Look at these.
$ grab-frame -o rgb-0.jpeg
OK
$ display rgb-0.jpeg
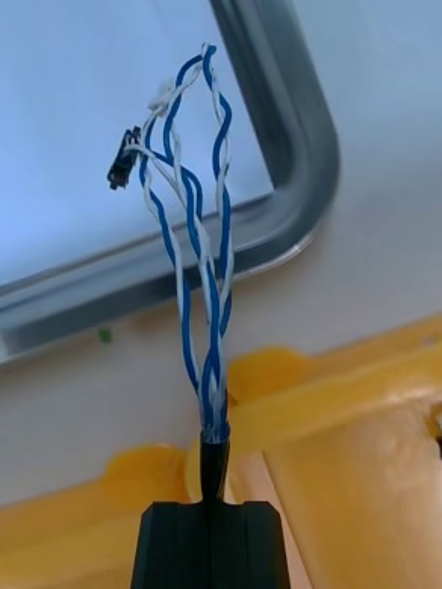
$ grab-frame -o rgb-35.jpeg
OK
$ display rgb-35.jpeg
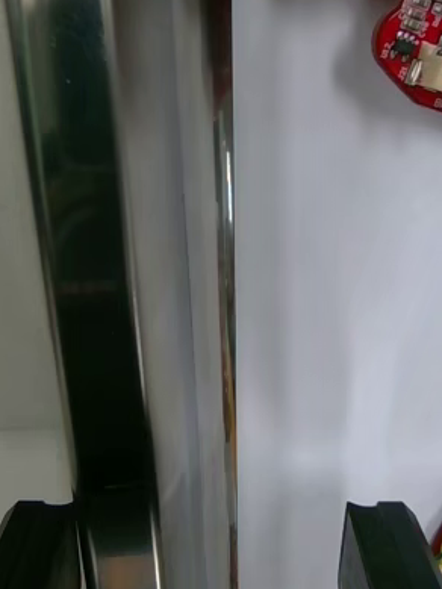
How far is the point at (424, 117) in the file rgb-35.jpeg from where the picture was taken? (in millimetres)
Estimated at 94 millimeters.

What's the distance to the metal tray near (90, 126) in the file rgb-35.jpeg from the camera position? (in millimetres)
It's about 63 millimeters away.

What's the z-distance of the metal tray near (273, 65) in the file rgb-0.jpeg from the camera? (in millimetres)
Somewhere near 222 millimeters.

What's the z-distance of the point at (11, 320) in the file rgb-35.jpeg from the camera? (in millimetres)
Estimated at 107 millimeters.

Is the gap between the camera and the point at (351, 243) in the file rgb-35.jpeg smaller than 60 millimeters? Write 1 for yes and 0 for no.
0

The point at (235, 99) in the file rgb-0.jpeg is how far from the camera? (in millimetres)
231 millimeters from the camera.

